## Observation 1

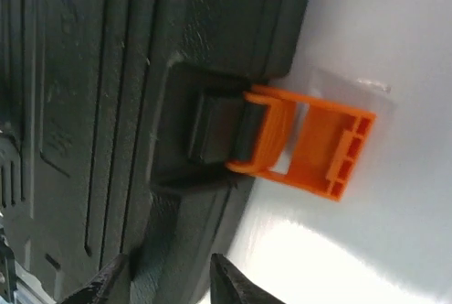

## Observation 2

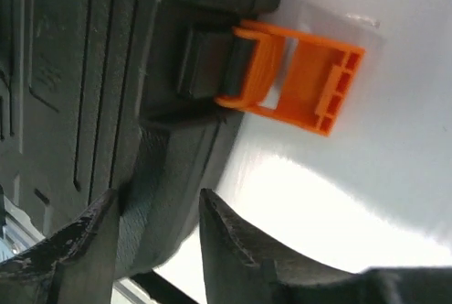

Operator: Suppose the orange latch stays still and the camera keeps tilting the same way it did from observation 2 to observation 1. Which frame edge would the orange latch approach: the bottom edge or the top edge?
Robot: the bottom edge
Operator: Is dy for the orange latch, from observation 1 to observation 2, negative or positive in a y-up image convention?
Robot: positive
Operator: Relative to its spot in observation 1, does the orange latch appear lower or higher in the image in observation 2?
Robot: higher
